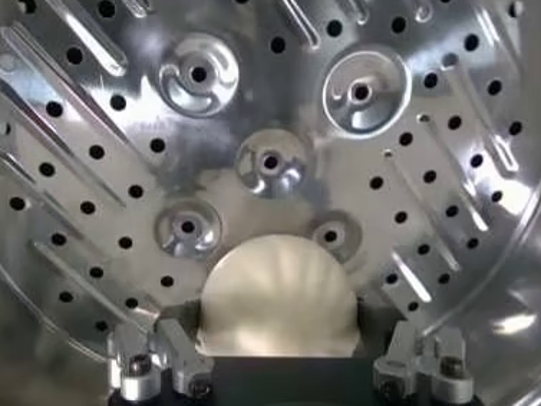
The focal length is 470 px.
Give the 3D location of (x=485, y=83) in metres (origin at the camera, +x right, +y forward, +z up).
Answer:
(0.098, 0.216, 0.054)

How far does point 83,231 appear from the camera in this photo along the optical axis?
0.731ft

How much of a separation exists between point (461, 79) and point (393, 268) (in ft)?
0.33

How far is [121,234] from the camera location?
22.5 cm

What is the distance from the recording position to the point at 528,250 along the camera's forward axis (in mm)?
239

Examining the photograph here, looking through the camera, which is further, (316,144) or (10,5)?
(316,144)

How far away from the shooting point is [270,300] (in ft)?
0.76

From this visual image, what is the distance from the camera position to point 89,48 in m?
0.19

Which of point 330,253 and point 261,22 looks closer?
point 261,22

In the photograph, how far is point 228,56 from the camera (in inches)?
7.76

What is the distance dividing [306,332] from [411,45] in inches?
5.49

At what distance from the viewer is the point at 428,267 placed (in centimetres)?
25.1

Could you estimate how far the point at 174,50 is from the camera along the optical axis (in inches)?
7.60

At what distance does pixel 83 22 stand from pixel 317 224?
0.14 m

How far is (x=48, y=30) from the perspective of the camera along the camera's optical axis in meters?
0.18

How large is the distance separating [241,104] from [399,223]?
101 millimetres

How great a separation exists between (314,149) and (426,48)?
0.215ft

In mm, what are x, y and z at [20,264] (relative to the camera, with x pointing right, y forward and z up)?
(-121, 223, -30)

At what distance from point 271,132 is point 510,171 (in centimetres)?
12.1

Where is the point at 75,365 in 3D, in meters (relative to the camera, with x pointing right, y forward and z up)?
(-0.098, 0.232, -0.081)
